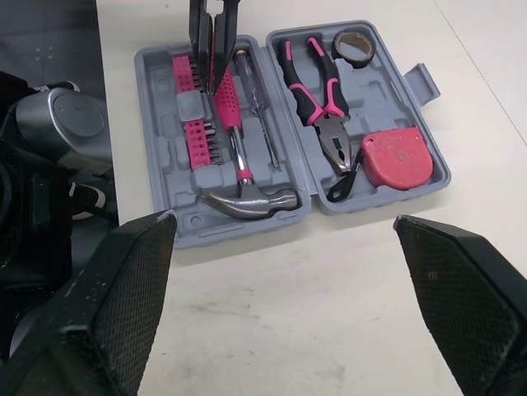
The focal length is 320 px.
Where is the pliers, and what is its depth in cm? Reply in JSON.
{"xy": [328, 119], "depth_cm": 29.0}
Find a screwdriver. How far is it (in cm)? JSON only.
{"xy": [242, 59], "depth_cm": 31.3}
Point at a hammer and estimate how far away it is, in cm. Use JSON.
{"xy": [251, 205], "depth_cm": 25.3}
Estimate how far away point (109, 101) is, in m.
0.30
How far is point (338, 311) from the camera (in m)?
0.24
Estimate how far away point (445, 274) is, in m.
0.07
